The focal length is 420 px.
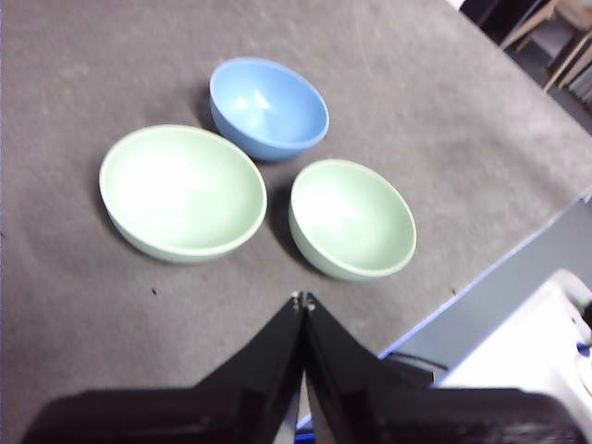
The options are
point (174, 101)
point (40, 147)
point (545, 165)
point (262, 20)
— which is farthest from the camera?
point (545, 165)

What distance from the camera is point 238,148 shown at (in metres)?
0.411

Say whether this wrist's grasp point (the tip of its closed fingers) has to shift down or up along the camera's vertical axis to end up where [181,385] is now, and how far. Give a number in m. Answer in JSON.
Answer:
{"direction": "down", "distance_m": 0.097}

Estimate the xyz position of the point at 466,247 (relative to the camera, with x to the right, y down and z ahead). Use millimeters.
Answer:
(208, 32, 536)

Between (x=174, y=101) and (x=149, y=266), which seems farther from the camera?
(x=174, y=101)

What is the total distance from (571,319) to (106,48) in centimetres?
65.7

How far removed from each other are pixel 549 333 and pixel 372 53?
0.514 metres

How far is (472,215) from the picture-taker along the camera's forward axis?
57.8 centimetres

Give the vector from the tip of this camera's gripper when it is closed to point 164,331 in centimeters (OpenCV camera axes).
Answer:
(-11.1, 6.1, 20.5)

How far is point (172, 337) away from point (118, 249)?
9.1cm

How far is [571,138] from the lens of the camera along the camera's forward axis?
2.750ft

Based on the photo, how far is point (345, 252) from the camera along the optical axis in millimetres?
457

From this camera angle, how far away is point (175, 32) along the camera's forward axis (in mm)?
557

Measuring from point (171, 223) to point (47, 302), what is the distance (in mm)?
116

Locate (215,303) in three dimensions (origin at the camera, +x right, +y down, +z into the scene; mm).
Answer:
(-76, 71, 368)

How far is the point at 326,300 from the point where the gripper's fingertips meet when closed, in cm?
28.6

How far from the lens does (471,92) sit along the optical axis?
2.583 feet

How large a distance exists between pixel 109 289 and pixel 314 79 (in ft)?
1.393

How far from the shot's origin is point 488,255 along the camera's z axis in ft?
1.782

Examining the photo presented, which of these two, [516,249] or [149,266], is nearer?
[149,266]

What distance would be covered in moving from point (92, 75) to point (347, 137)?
1.033 feet

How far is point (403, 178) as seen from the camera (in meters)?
0.570

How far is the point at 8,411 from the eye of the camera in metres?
0.271

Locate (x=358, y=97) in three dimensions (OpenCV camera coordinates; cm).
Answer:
(8.4, -19.0, 63.8)

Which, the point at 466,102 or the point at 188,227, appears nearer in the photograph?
the point at 188,227

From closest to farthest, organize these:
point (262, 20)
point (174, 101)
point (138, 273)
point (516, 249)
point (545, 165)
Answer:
point (138, 273) → point (174, 101) → point (516, 249) → point (262, 20) → point (545, 165)

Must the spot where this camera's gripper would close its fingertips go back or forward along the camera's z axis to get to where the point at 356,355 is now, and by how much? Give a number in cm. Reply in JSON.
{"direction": "back", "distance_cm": 4.2}
